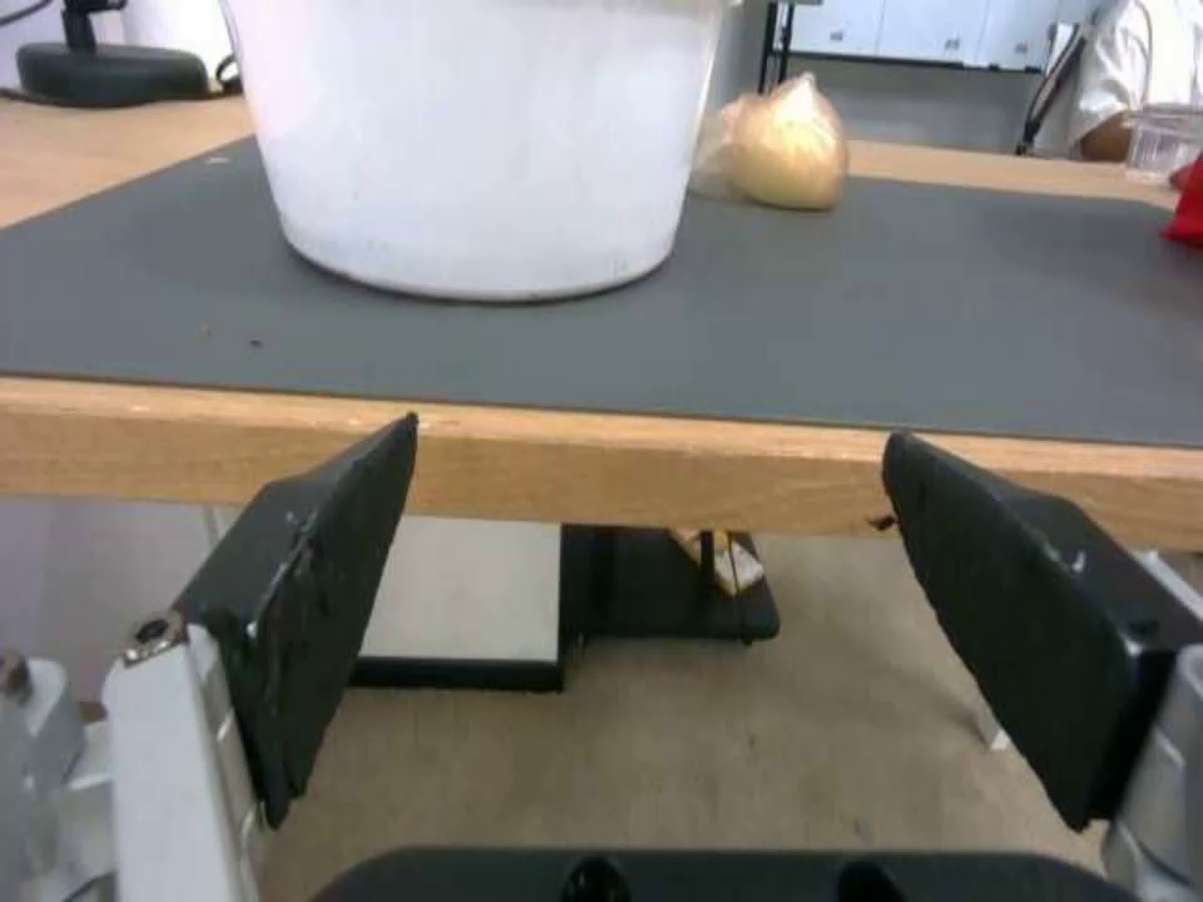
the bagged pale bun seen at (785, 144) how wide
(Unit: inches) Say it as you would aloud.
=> Three inches.
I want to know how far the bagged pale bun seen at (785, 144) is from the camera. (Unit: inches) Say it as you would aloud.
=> Fifteen inches.
